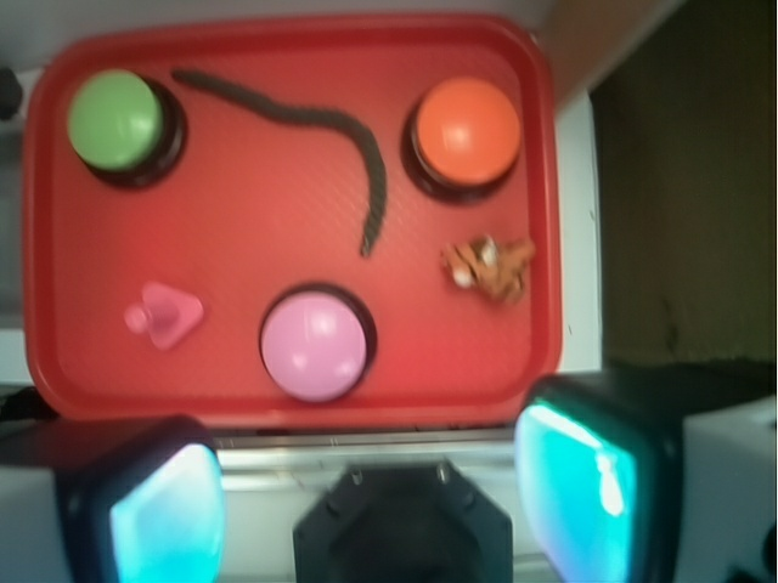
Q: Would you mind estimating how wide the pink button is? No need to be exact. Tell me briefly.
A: The estimated width of the pink button is 0.07 m.
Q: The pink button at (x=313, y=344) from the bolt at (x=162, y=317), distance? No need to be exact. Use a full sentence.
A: The straight-line distance between the pink button and the bolt is 0.11 m.
